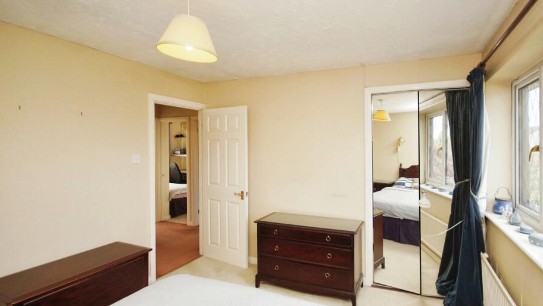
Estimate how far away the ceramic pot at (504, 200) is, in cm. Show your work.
Opposite edges: (502, 187), (502, 214)
Physical span ≈ 26.0 cm
Apparent span = 214 - 187 = 27 px
Focal length ≈ 250 px
Depth = focal length · physical span / apparent span = 250 · 26.0 / 27 = 240.7 cm
